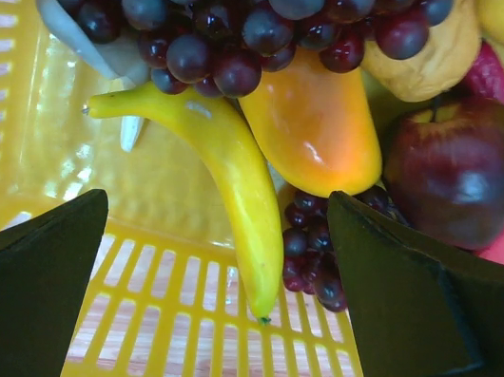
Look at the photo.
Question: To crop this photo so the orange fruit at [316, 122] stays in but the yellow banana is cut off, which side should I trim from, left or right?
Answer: left

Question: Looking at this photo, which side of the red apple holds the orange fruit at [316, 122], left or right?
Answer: left

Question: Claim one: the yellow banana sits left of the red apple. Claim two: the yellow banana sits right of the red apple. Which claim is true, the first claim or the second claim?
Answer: the first claim

